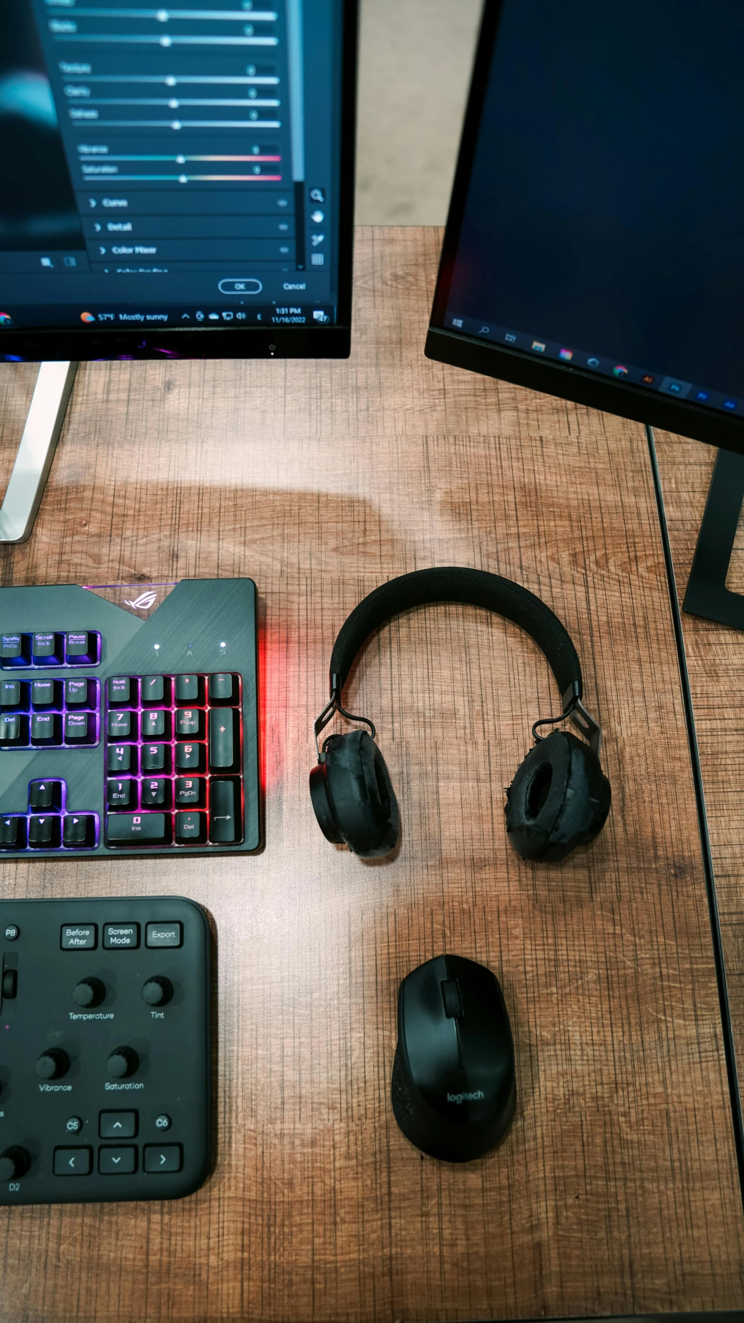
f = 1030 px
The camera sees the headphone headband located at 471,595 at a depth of 62 centimeters.
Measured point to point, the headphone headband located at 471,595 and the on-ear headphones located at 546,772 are 12 centimeters apart.
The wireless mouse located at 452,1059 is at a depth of 50 centimeters.
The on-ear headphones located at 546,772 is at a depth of 56 centimeters.
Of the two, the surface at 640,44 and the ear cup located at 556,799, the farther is the ear cup located at 556,799.
